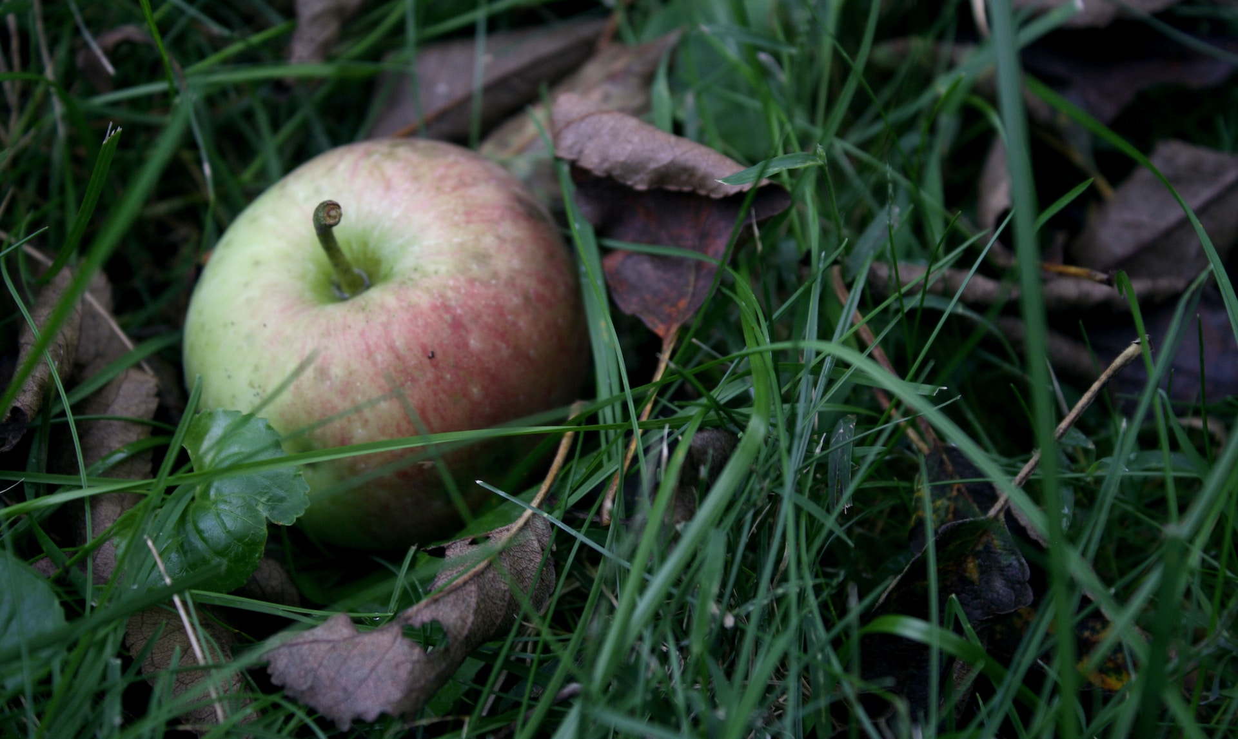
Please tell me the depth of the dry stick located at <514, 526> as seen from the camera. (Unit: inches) Somewhere near 5.9 inches.
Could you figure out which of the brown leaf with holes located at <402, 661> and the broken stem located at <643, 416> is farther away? the broken stem
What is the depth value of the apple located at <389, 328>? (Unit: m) I'd say 0.159 metres.
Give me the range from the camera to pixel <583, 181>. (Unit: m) Approximately 0.188 metres.
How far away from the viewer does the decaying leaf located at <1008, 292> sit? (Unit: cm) 17.9 centimetres or so.
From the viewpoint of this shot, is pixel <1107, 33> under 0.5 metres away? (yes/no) Yes
